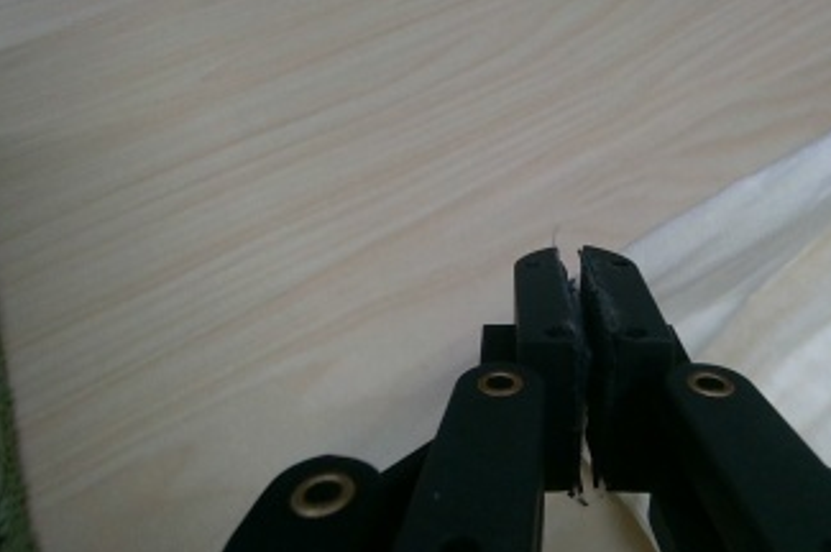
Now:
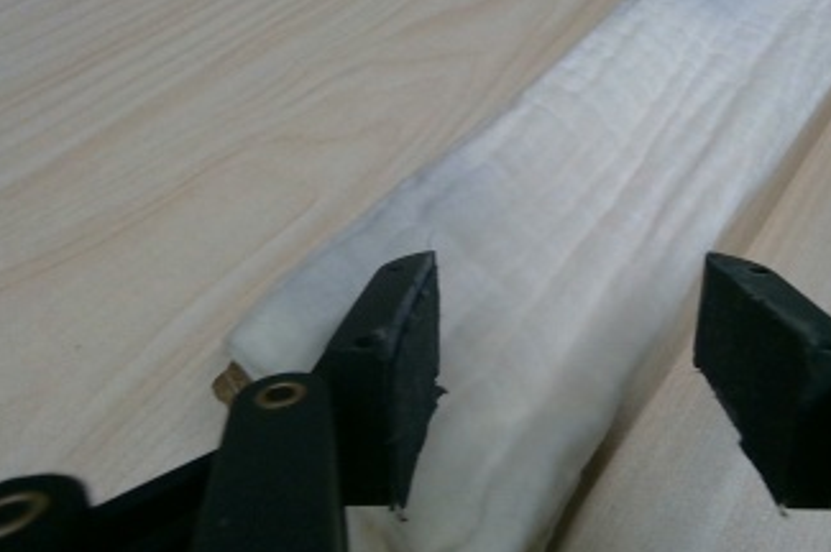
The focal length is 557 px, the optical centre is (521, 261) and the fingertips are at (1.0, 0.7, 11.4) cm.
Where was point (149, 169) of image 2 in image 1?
[480, 238]
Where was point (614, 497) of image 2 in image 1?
out of view
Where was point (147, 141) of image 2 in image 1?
[479, 216]
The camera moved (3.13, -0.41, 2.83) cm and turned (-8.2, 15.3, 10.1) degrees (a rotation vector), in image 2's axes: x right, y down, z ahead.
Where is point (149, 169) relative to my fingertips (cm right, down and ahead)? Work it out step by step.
Match in image 1: (480, 238)
Lens distortion: small
Without the rotation = (480, 238) rotated by (8.2, -15.3, -10.1) degrees = (311, 175)
Parallax in x = 311 − 149 = 162 px
Pixels from centre = 311 − 521 = -210 px
Depth = (focal length × move right − pixels from centre × move ahead) ÷ parallax = (557 × 3.13 − (-210) × 2.83) ÷ 162 = (1743.41 − (-594.3)) ÷ 162 = 2337.71 ÷ 162 = 14.4 cm
Right of the camera = (x − centre x) × depth ÷ focal length = (149 − 521) × 14.4 ÷ 557 = -9.6 cm
Down from the camera = (y − centre y) × depth ÷ focal length = (169 − 261) × 14.4 ÷ 557 = -2.4 cm
From the fingertips = (right, down, depth) − fingertips = (-9.6, -2.4, 14.4) − (1.0, 0.7, 11.4) = (-10.6, -3.1, 3.0) cm
Between the fingers? no
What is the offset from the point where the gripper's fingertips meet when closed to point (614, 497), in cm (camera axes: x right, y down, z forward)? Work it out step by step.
Match in image 1: out of view, so can't triangulate
Depth by eye ≈ 11.9 cm
Right of the camera = (x − centre x) × depth ÷ focal length = (614 − 521) × 11.9 ÷ 557 = 2.0 cm
Down from the camera = (y − centre y) × depth ÷ focal length = (497 − 261) × 11.9 ÷ 557 = 5.0 cm
From the fingertips = (right, down, depth) − fingertips = (2.0, 5.0, 11.9) − (1.0, 0.7, 11.4) = (1.0, 4.3, 0.5) cm
Between the fingers? no
